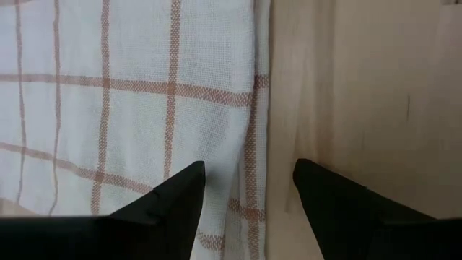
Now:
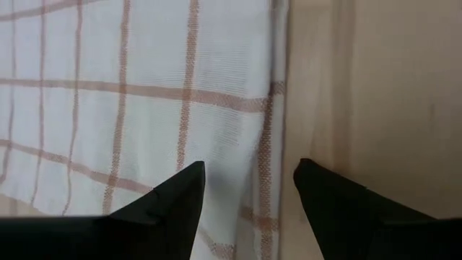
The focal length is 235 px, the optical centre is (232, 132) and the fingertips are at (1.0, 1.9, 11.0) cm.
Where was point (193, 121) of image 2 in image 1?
[179, 116]
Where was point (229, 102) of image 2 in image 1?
[216, 97]
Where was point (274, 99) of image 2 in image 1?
[259, 92]
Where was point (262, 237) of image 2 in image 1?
[249, 228]
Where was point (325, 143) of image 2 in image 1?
[308, 138]
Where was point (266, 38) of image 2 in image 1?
[249, 31]
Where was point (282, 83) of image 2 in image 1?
[266, 76]
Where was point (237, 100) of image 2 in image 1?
[223, 94]
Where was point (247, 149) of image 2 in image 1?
[235, 143]
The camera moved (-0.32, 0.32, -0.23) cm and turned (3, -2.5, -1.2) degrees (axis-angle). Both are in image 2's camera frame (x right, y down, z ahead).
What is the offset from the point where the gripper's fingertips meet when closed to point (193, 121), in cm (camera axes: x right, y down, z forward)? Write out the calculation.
Same point in image 1: (179, 116)
Lens distortion: small
With the camera's turn undone = (179, 116) rotated by (-3, 2.5, 1.2) degrees = (190, 127)
Disparity in y = 127 - 121 = 6 px, too small to triangulate
Depth: about 12.1 cm
Right of the camera = (x - centre x) * depth / focal length = (193 - 232) * 12.1 / 235 = -2.0 cm
Down from the camera = (y - centre y) * depth / focal length = (121 - 132) * 12.1 / 235 = -0.6 cm
From the fingertips = (right, down, depth) - fingertips = (-2.0, -0.6, 12.1) - (1.0, 1.9, 11.0) = (-3.0, -2.5, 1.1) cm
Would the fingertips close on that exact spot? no
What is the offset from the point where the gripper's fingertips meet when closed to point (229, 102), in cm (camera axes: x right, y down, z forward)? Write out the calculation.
Same point in image 1: (216, 97)
Lens distortion: small
With the camera's turn undone = (216, 97) rotated by (-3, 2.5, 1.2) degrees = (227, 109)
Disparity in y = 109 - 102 = 7 px, too small to triangulate
Depth: about 10.9 cm
Right of the camera = (x - centre x) * depth / focal length = (229 - 232) * 10.9 / 235 = -0.1 cm
Down from the camera = (y - centre y) * depth / focal length = (102 - 132) * 10.9 / 235 = -1.4 cm
From the fingertips = (right, down, depth) - fingertips = (-0.1, -1.4, 10.9) - (1.0, 1.9, 11.0) = (-1.1, -3.3, -0.1) cm
Would the fingertips close on that exact spot? no
